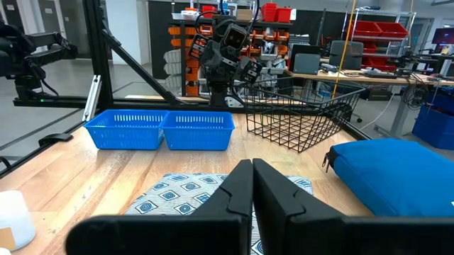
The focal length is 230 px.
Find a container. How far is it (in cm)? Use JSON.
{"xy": [197, 130], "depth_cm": 47.1}
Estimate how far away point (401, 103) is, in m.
2.746
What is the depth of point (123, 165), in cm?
43.0
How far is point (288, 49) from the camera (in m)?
2.401
